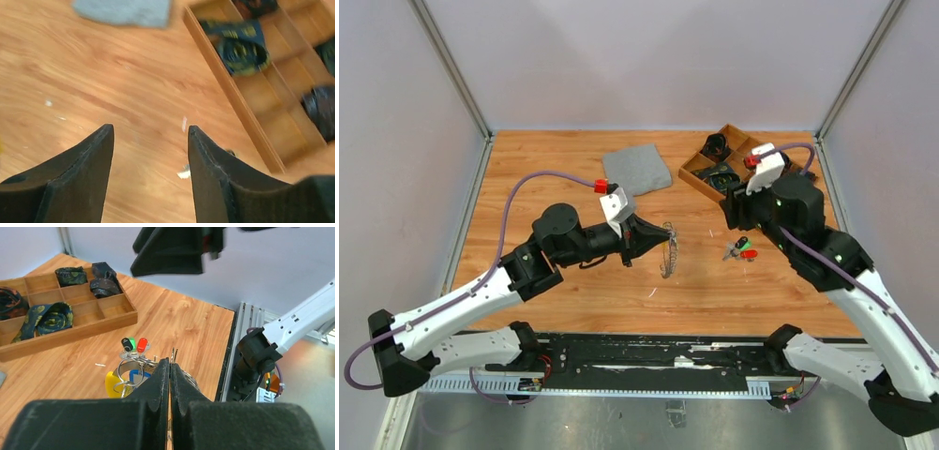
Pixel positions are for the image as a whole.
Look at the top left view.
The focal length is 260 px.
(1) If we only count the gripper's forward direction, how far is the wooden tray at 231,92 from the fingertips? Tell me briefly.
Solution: 0.230m in the pointing direction.
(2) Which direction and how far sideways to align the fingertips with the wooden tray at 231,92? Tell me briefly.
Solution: For the wooden tray at 231,92: 0.131m right.
